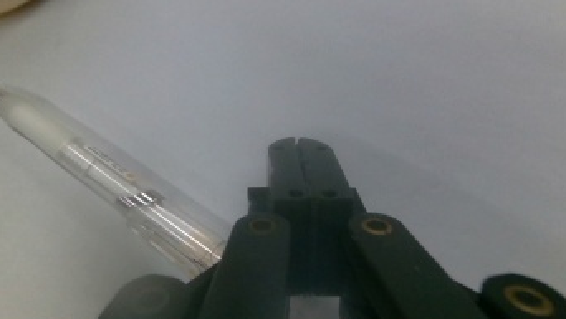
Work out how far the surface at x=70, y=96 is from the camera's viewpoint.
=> 14.3cm
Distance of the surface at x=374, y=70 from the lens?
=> 14.0cm
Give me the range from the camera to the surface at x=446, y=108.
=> 13.3cm
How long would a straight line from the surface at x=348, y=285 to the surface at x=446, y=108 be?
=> 8.7cm
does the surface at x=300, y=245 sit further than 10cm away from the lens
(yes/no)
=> no
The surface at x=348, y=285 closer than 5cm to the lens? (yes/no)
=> no
